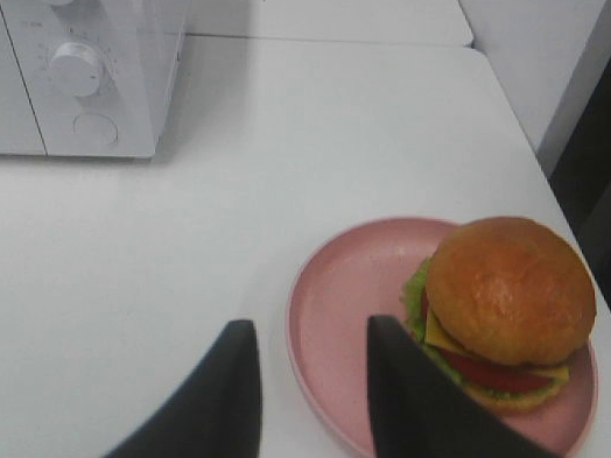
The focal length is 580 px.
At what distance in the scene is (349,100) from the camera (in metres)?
0.630

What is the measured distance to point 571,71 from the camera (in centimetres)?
53.2

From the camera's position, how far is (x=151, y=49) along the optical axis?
1.574 ft

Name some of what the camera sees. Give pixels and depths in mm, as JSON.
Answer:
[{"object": "pink plate", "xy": [335, 297], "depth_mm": 442}, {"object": "burger", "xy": [503, 302], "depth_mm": 342}]

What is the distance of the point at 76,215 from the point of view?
491 millimetres

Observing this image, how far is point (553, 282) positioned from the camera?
34.3 centimetres

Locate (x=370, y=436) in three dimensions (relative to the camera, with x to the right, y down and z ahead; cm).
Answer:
(4.1, 13.0, 37.3)

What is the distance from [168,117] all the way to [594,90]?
41.0cm

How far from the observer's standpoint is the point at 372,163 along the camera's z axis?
562 mm

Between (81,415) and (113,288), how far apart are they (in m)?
0.099

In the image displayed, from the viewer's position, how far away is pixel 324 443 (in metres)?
0.376

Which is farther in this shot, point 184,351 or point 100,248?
point 100,248

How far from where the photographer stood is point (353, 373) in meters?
0.404

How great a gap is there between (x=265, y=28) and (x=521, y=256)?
488 mm

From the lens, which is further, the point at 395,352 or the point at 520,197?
the point at 520,197

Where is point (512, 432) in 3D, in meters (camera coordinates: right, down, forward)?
(0.027, 0.026, 0.077)

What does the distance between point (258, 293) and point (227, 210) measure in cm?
9.2

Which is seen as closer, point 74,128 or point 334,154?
point 74,128
